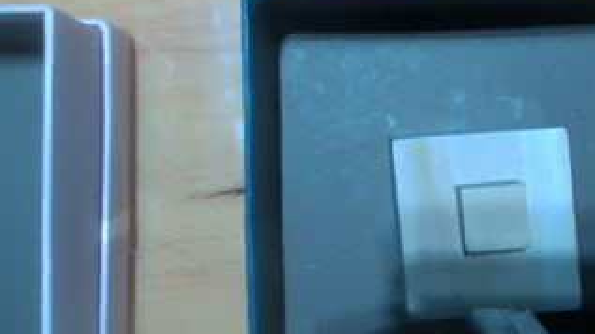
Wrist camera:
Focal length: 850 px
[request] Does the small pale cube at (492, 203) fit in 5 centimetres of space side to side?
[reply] Yep.
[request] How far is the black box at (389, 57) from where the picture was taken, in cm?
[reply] 34 centimetres or so.
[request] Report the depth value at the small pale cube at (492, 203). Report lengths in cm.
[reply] The small pale cube at (492, 203) sits about 27 centimetres away.
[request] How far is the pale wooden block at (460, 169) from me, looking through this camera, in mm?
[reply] I'd estimate 278 millimetres.
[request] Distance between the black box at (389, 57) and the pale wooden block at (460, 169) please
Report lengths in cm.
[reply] roughly 8 centimetres
